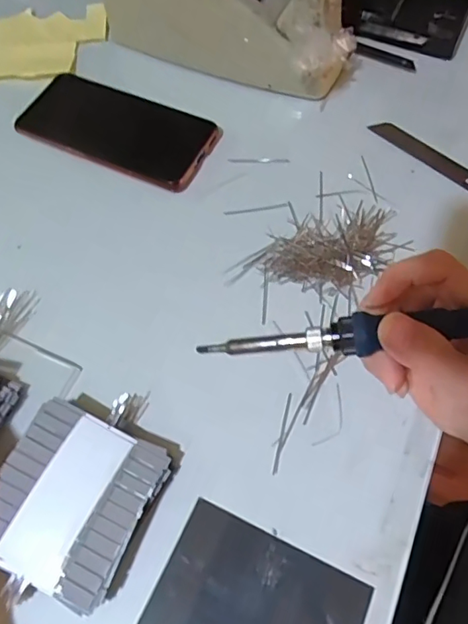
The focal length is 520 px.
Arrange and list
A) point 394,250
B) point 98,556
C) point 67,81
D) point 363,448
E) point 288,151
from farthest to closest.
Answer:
point 67,81
point 288,151
point 394,250
point 363,448
point 98,556

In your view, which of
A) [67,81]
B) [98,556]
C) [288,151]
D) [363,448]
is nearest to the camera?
[98,556]

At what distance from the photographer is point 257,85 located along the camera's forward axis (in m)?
0.447

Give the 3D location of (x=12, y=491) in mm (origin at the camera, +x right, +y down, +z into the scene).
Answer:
(-119, 96, 298)

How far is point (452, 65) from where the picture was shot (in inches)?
17.43

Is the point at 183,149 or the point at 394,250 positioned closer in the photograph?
the point at 394,250

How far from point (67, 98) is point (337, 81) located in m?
0.232

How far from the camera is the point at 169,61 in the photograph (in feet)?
1.539

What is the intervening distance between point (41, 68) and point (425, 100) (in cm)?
34.6

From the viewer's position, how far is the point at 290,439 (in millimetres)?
323

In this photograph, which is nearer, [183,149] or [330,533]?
[330,533]

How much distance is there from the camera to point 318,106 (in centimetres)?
43.2

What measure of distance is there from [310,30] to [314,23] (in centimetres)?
1.7

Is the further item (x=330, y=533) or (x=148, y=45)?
(x=148, y=45)

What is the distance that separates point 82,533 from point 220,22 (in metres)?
0.383

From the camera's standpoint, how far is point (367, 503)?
30.7 centimetres

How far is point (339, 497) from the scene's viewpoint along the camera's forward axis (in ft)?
1.014

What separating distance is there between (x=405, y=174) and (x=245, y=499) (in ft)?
0.887

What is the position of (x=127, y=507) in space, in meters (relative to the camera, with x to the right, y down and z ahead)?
(-0.057, 0.105, 0.294)

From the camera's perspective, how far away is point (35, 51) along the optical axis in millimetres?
478

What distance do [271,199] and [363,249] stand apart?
0.266 ft

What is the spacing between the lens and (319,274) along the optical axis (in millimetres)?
365

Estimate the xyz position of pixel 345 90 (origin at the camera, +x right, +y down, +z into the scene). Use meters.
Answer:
(0.098, -0.193, 0.438)
